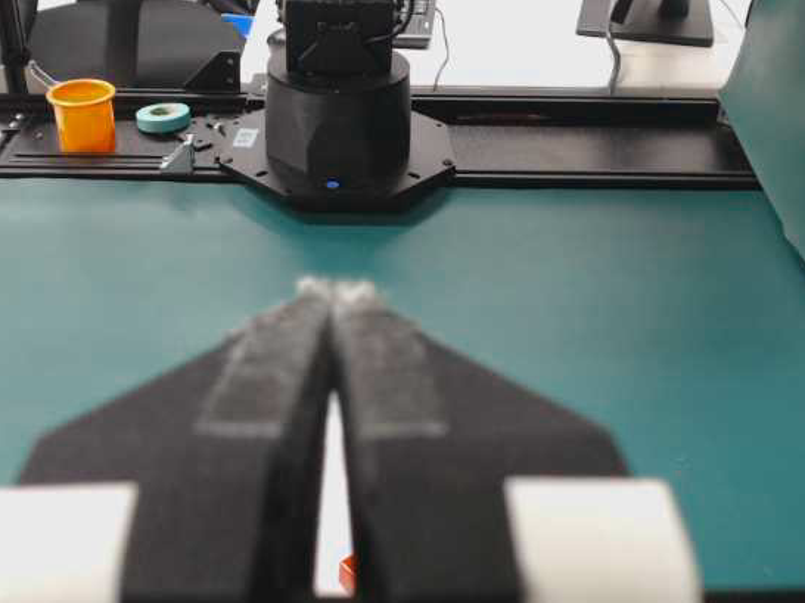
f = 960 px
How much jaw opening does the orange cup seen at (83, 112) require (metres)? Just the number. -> 0.051
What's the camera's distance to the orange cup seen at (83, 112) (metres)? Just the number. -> 0.846
